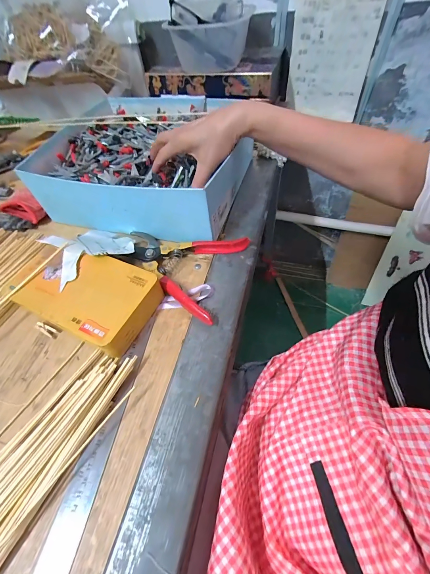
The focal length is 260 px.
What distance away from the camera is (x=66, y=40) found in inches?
22.62

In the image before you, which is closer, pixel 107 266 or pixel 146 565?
pixel 146 565

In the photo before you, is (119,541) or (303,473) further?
(303,473)

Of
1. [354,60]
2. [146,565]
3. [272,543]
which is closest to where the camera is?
[146,565]

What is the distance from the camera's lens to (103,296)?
0.31 m

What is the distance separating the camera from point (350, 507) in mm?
234

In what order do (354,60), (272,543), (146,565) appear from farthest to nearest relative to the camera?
(354,60) > (272,543) > (146,565)

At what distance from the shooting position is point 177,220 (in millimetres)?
361

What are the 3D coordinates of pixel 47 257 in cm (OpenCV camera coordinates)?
(-23.3, -4.1, 35.8)

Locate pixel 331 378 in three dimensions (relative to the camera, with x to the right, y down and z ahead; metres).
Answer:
(0.135, 0.106, 0.300)

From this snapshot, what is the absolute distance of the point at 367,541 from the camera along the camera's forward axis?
217mm

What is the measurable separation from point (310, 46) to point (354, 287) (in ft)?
2.60

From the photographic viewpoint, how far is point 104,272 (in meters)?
0.33

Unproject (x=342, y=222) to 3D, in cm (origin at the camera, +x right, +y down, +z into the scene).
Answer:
(44.3, -22.6, 90.2)

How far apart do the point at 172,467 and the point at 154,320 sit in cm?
15.8

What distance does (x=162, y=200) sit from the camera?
334 mm

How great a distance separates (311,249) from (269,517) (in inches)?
39.03

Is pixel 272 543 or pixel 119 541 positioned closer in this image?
pixel 119 541

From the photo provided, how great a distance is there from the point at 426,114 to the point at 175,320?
0.82 m

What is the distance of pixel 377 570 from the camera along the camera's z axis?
8.07 inches

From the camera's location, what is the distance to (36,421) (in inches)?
10.51

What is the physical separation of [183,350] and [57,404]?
141mm

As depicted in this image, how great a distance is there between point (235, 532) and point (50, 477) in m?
0.17
